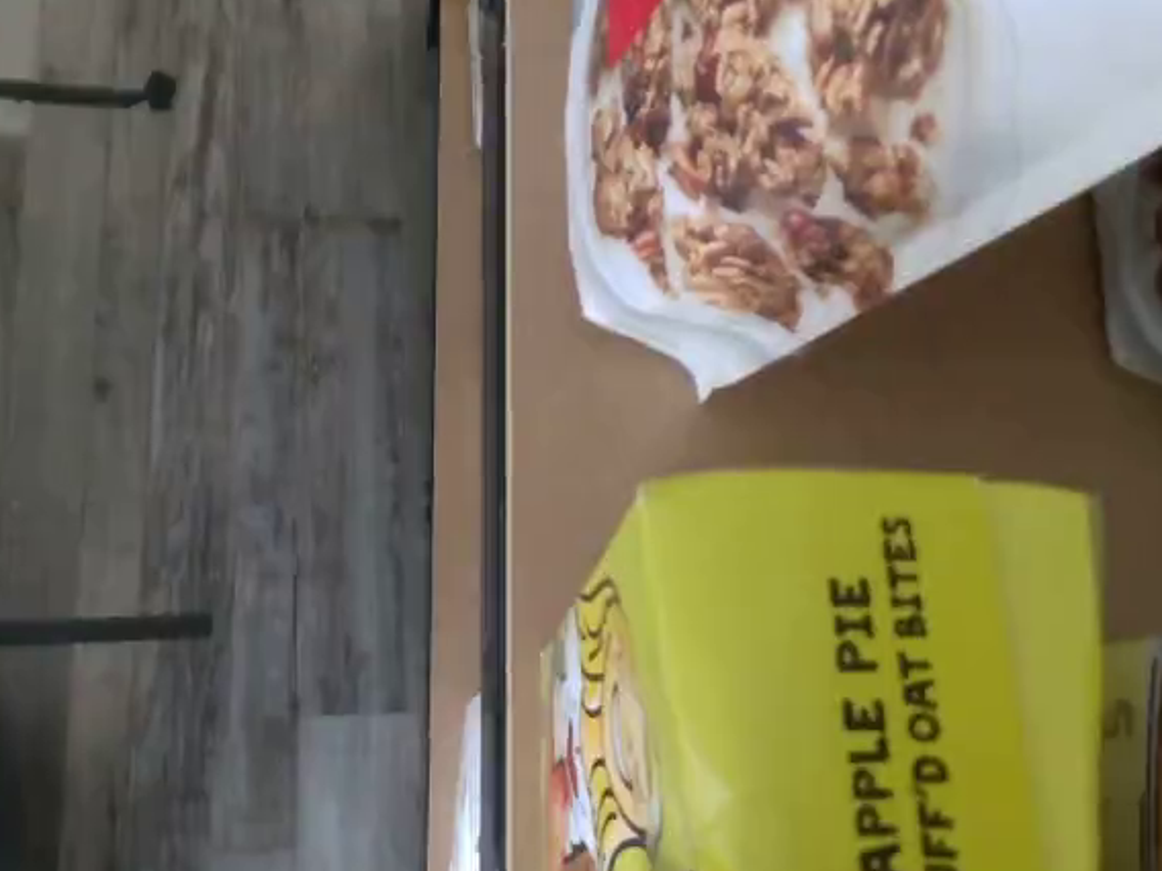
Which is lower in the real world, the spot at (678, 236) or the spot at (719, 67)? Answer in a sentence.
It's the spot at (678, 236).
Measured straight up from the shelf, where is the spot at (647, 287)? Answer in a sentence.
Its height is 3.2 centimetres.
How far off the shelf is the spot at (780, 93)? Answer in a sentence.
It's 9.8 centimetres up.
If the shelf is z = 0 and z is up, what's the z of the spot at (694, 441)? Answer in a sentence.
Its height is 0.0 centimetres.
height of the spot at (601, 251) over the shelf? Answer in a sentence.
Its height is 2.5 centimetres.
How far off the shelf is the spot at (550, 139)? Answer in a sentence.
Its height is 0.0 centimetres.
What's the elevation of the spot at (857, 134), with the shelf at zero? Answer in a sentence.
It's 10.7 centimetres up.
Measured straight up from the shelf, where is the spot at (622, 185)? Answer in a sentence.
Its height is 4.3 centimetres.
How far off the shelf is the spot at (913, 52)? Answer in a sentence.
Its height is 12.4 centimetres.
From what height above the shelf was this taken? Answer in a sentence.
The camera is at 27.5 centimetres.
